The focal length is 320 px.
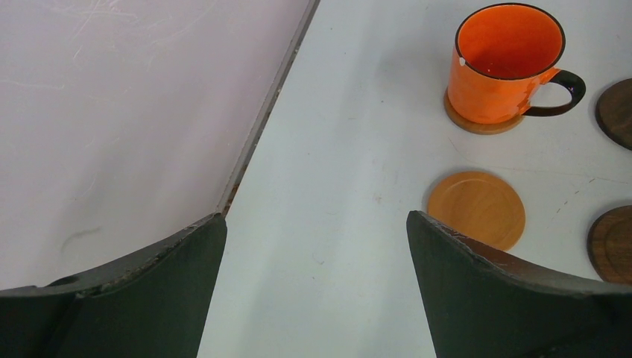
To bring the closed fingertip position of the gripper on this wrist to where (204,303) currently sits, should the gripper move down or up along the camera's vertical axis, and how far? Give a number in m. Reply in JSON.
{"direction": "down", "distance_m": 0.028}

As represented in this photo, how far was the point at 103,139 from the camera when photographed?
284 millimetres

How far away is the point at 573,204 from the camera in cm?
30.4

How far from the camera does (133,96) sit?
299 mm

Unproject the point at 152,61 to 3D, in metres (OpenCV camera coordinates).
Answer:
(-0.161, -0.114, 0.308)

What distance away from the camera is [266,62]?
46.6cm

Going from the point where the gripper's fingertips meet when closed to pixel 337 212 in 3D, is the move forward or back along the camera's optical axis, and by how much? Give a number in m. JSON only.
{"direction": "forward", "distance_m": 0.209}

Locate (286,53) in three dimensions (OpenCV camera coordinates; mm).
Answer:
(-48, -191, 485)

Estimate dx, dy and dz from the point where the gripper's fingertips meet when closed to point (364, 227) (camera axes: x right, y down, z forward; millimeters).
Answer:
(51, 32, 195)

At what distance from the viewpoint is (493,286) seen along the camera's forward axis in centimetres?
7.7

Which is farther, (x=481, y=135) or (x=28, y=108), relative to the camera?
(x=481, y=135)

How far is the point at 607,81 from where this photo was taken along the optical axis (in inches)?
13.51

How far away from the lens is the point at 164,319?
91 millimetres

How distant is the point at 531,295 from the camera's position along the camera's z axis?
0.063 meters

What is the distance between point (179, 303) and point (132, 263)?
0.023 m

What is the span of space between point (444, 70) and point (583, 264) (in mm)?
252

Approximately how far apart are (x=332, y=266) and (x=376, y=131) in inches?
6.53

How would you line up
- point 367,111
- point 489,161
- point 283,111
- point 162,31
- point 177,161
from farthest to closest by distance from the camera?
point 283,111
point 367,111
point 177,161
point 489,161
point 162,31

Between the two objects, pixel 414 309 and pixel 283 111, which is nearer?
pixel 414 309

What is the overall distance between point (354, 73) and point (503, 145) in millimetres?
201

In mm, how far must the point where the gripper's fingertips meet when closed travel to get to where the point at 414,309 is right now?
207

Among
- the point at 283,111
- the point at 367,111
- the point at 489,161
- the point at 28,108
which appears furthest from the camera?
the point at 283,111

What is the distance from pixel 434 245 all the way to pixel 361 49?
0.381m

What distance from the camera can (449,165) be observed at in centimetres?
34.8

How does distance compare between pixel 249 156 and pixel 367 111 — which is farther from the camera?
pixel 249 156

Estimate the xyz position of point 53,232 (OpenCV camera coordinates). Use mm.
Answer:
(-220, 44, 263)

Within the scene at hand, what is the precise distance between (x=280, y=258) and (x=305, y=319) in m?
0.068
